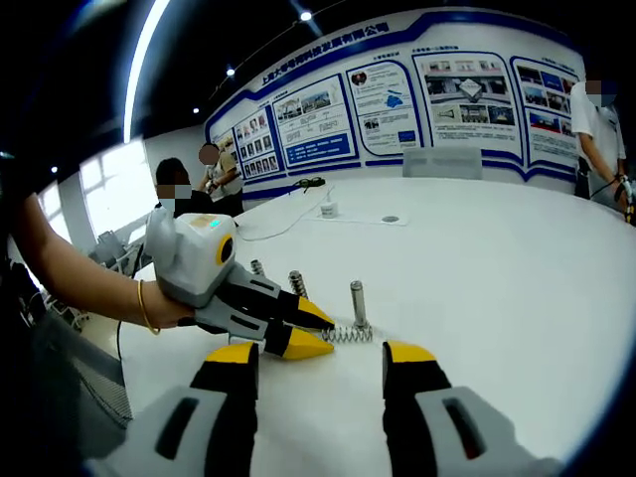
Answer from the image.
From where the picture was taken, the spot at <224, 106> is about 3083 mm away.
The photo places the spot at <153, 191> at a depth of 3200 mm.
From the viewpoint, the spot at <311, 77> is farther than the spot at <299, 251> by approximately 1547 mm.
